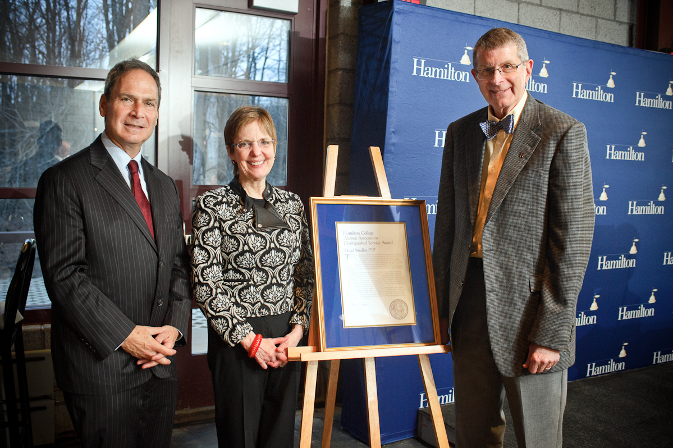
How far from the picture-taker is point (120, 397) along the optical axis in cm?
142

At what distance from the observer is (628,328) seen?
315 centimetres

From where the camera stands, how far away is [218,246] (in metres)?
1.58

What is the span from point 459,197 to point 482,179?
0.11 meters

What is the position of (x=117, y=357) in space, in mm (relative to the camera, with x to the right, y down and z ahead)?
(-656, 398, 1401)

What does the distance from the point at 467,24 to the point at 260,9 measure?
112 cm

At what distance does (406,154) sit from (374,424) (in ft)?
4.23

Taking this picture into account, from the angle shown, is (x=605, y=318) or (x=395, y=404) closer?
(x=395, y=404)

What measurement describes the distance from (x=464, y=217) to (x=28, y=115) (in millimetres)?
2093

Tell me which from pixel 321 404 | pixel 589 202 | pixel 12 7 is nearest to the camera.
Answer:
pixel 589 202

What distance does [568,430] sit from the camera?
2.29 metres

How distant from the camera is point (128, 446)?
4.75ft

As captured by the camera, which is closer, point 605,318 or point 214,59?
point 214,59

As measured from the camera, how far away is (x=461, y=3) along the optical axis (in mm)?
2840

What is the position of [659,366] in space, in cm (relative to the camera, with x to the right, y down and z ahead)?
(224, 99, 324)

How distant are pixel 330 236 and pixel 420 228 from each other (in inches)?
14.6

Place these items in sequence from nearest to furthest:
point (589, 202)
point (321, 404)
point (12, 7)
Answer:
point (589, 202), point (12, 7), point (321, 404)

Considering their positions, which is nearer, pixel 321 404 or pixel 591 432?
pixel 591 432

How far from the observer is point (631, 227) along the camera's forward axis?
3113mm

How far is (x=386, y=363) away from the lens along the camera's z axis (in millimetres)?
2391

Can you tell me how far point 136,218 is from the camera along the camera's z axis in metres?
1.44

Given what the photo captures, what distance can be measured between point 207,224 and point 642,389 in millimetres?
2779

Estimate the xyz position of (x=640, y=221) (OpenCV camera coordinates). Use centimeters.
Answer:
(204, -2, 315)
